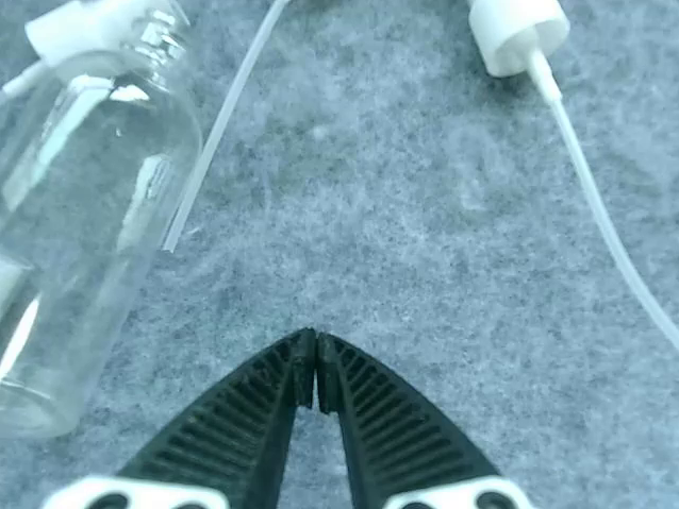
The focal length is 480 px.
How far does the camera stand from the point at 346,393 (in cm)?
10.1

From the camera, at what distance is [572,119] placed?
0.449 ft

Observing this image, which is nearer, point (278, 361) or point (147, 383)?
point (278, 361)

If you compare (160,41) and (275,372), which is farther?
(160,41)

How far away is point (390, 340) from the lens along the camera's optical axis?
132mm

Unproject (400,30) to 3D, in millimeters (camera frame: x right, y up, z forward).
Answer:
(19, 68, 145)

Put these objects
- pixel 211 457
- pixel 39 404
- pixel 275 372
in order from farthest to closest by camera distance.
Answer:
pixel 39 404 → pixel 275 372 → pixel 211 457

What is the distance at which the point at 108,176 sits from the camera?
0.15 meters

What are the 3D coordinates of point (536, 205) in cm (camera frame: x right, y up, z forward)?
(5.6, 1.4, 13.4)

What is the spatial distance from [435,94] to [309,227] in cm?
5.5

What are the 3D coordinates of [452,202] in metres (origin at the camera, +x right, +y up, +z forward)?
(0.032, 0.015, 0.136)

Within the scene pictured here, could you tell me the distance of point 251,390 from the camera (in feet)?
0.33

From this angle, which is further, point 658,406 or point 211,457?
point 658,406

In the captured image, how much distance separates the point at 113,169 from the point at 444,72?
10.3cm

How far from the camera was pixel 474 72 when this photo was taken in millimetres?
141

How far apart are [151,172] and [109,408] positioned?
6.8cm

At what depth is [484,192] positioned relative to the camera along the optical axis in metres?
0.14

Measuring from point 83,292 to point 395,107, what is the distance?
0.342ft

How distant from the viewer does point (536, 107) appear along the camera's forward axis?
138 millimetres

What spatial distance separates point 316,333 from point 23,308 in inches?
3.32

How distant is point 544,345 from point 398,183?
0.06 meters

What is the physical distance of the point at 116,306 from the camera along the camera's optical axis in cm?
13.8

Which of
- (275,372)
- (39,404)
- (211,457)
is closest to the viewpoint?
(211,457)
